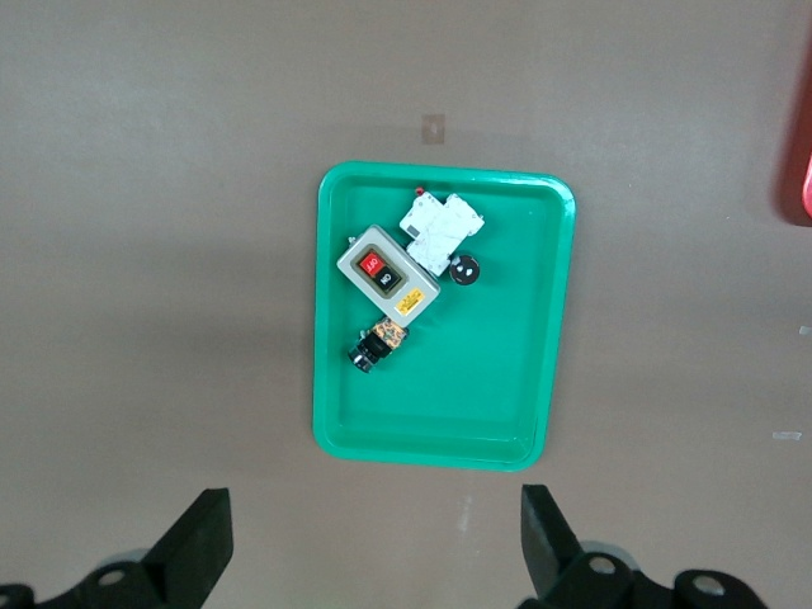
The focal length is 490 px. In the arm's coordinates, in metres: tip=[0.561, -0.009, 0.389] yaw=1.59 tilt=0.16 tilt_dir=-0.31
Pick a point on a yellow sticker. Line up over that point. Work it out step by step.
Yellow sticker: at (412, 298)
Going straight down, the gripper lands at: (417, 291)
Gap right in the picture ~ -0.004 m
Gap up in the picture ~ -0.007 m
Picture right, in the arm's axes = (cos(yaw), sin(yaw)) = (cos(1.59), sin(1.59)) = (-0.019, 1.000)
Picture up, in the arm's axes = (-sin(yaw), cos(yaw)) = (-1.000, -0.019)
Move = gap right * picture right + gap up * picture up = -0.004 * (-0.019, 1.000) + (-0.007) * (-1.000, -0.019) = (0.007, -0.004) m
Target = tip + move = (0.561, -0.009) + (0.007, -0.004) = (0.568, -0.013) m
Length of the move = sqrt(0.007**2 + (-0.004)**2) = 0.008 m
Lined up before moving (within 0.02 m)? 0.008 < 0.02, so yes
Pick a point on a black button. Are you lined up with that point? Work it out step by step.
Black button: at (387, 278)
Going straight down, the gripper lands at: (417, 291)
Gap right in the picture ~ -0.030 m
Gap up in the picture ~ 0.015 m
Picture right, in the arm's axes = (cos(yaw), sin(yaw)) = (cos(1.59), sin(1.59)) = (-0.019, 1.000)
Picture up, in the arm's axes = (-sin(yaw), cos(yaw)) = (-1.000, -0.019)
Move = gap right * picture right + gap up * picture up = -0.030 * (-0.019, 1.000) + 0.015 * (-1.000, -0.019) = (-0.014, -0.030) m
Target = tip + move = (0.561, -0.009) + (-0.014, -0.030) = (0.547, -0.039) m
Length of the move = sqrt((-0.014)**2 + (-0.030)**2) = 0.033 m
Lined up (within 0.02 m)? 0.033 >= 0.02, so no
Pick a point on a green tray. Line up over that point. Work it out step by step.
Green tray: at (458, 399)
Going straight down, the gripper lands at: (417, 291)
Gap right in the picture ~ 0.044 m
Gap up in the picture ~ -0.139 m
Picture right, in the arm's axes = (cos(yaw), sin(yaw)) = (cos(1.59), sin(1.59)) = (-0.019, 1.000)
Picture up, in the arm's axes = (-sin(yaw), cos(yaw)) = (-1.000, -0.019)
Move = gap right * picture right + gap up * picture up = 0.044 * (-0.019, 1.000) + (-0.139) * (-1.000, -0.019) = (0.138, 0.047) m
Target = tip + move = (0.561, -0.009) + (0.138, 0.047) = (0.699, 0.038) m
Length of the move = sqrt(0.138**2 + 0.047**2) = 0.146 m
Lined up before moving (within 0.02 m)? 0.146 >= 0.02, so no
